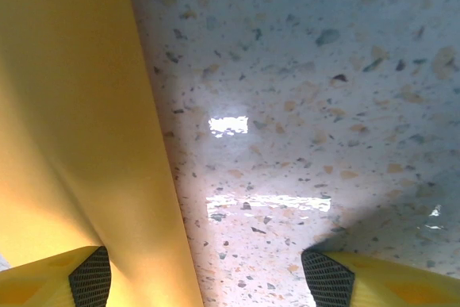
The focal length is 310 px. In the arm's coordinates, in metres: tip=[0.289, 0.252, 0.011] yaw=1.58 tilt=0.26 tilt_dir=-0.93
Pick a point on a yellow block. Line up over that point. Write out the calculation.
Yellow block: pixel (60, 168)
Going straight down, the gripper lands at: (214, 248)
Gap right in the picture: about -0.039 m
Gap up in the picture: about 0.032 m
Picture right, in the arm's axes = (cos(yaw), sin(yaw)) = (cos(1.58), sin(1.58)) = (-0.009, 1.000)
Picture up, in the arm's axes = (-sin(yaw), cos(yaw)) = (-1.000, -0.009)
Move = gap right * picture right + gap up * picture up = -0.039 * (-0.009, 1.000) + 0.032 * (-1.000, -0.009) = (-0.032, -0.039) m
Target = tip + move = (0.289, 0.252) + (-0.032, -0.039) = (0.257, 0.213) m
Length of the move = sqrt((-0.032)^2 + (-0.039)^2) = 0.050 m
Lined up before the move (within 0.02 m)? 0.050 >= 0.02, so no
